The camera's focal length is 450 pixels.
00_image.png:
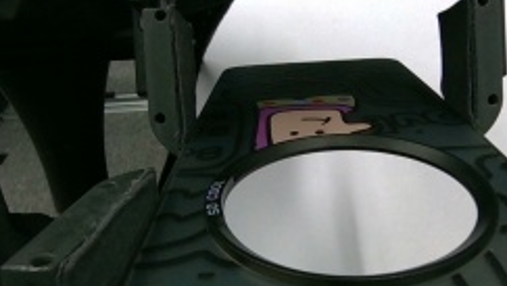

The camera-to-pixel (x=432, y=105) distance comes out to 13.5 cm.
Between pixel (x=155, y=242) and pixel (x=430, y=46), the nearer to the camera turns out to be pixel (x=155, y=242).
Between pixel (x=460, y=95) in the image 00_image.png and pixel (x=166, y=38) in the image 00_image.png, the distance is 8.3 cm.
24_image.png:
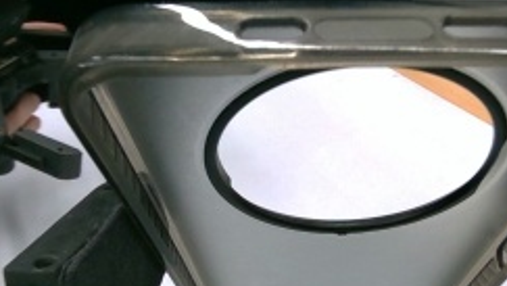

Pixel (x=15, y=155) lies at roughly 28.8 cm from the camera.
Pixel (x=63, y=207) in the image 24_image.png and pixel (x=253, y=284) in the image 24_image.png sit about 36.4 cm from each other.
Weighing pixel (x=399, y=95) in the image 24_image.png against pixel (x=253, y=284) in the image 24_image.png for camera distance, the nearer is pixel (x=253, y=284) in the image 24_image.png.
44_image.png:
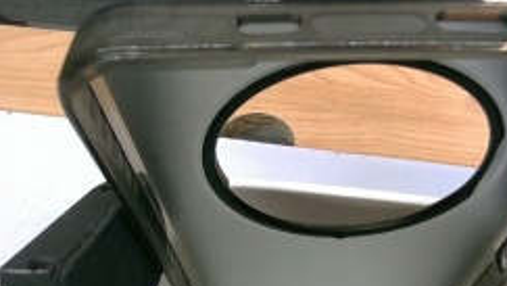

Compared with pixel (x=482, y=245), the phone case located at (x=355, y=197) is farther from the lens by 3.8 cm.
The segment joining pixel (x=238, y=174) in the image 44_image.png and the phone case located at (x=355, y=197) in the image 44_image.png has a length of 13.5 cm.
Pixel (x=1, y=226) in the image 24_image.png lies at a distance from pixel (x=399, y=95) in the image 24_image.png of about 42.7 cm.
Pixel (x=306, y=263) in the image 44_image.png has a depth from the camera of 9.0 cm.
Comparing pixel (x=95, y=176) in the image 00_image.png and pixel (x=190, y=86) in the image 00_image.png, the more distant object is pixel (x=95, y=176) in the image 00_image.png.
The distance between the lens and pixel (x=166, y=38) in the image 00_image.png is 12.0 cm.
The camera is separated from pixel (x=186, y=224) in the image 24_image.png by 8.3 cm.
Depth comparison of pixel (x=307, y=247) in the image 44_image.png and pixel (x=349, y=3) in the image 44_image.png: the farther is pixel (x=307, y=247) in the image 44_image.png.
